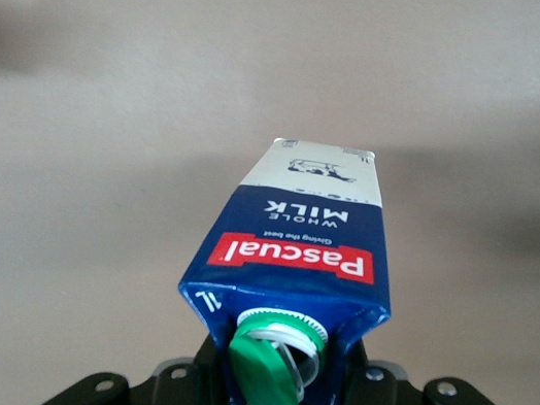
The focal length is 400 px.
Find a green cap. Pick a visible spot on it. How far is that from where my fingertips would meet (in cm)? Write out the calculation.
Where the fingertips would meet: at (286, 355), depth ≈ 16.4 cm
Green cap: at (268, 374), depth ≈ 12.2 cm
Forward = object depth − fingertip depth = 12.2 − 16.4 = -4.2 cm
Right of the fingertips ≈ -0.3 cm
Down from the fingertips ≈ -1.0 cm
Distance = √(forward² + right² + down²) = √((-4.2)² + (-0.3)² + (-1.0)²) = 4.3 cm
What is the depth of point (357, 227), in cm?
16.7
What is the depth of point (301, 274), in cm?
13.5
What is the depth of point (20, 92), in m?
0.49
